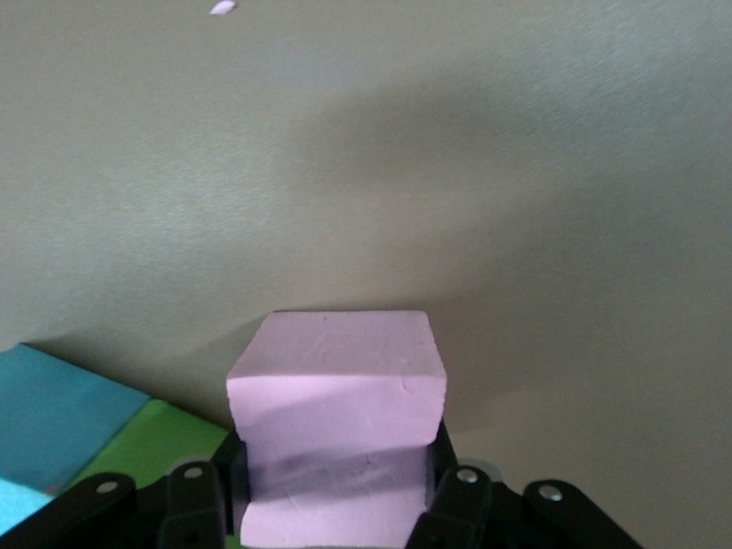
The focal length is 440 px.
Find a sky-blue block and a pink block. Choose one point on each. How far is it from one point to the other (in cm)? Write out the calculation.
Sky-blue block: at (62, 411), depth: about 16.3 cm
Pink block: at (336, 394), depth: about 12.7 cm
Gap across the image: about 10.6 cm
Depth gap = 16.3 - 12.7 = 3.6 cm
Total distance = sqrt(gap across the image^2 + depth gap^2) = sqrt(10.6^2 + 3.6^2) = 11.2 cm
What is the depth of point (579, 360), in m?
0.19
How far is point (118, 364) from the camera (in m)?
0.19
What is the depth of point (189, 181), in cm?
17.0
